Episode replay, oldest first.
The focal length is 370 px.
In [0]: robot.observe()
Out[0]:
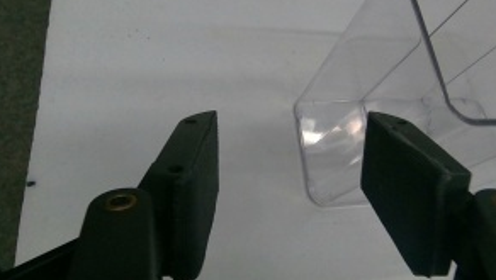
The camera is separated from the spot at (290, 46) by 9 in.
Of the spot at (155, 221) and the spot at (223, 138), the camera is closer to the spot at (155, 221).
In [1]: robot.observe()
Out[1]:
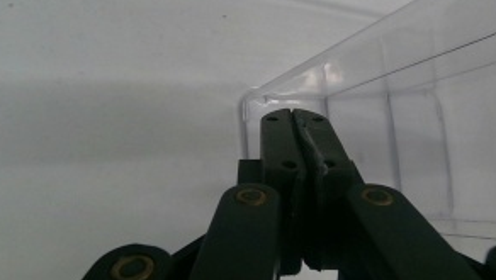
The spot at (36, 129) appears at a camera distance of 5 in.
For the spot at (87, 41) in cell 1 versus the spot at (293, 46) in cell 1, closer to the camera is the spot at (87, 41) in cell 1.
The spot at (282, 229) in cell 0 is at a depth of 7 in.
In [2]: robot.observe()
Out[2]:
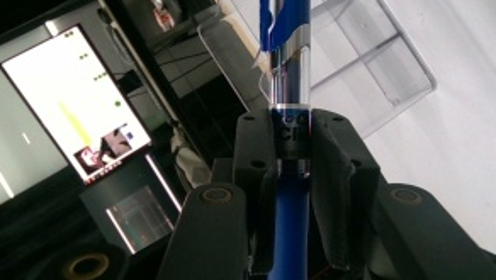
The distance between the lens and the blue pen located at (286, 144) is 4 in.
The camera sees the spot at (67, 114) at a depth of 67 in.
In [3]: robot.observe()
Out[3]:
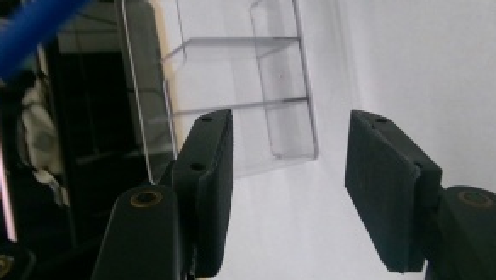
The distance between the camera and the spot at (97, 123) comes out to 69 in.
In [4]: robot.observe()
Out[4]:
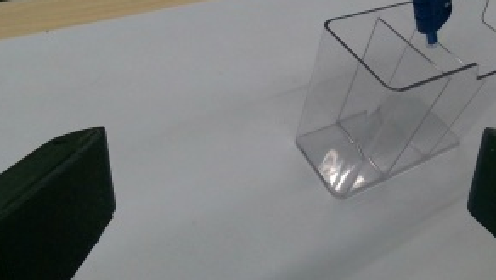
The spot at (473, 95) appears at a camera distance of 9 in.
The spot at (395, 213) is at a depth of 10 in.
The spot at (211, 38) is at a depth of 14 in.
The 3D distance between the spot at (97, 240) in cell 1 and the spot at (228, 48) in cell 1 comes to 3 in.
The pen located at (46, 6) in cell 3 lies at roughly 5 in from the camera.
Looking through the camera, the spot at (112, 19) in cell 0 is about 8 in away.
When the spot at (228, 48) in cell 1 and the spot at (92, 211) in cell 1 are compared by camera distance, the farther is the spot at (228, 48) in cell 1.
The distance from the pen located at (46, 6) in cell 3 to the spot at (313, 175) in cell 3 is 8 in.
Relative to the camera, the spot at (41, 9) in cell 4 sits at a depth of 15 in.
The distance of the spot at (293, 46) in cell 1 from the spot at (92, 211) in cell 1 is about 4 in.
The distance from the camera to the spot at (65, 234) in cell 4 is 3 in.
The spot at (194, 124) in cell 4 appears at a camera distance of 11 in.
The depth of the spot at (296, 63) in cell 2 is 4 in.
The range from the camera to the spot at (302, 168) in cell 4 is 10 in.
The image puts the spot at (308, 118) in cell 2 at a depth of 4 in.
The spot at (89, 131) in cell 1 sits 5 in from the camera.
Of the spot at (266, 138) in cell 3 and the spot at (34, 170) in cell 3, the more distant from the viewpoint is the spot at (34, 170) in cell 3.
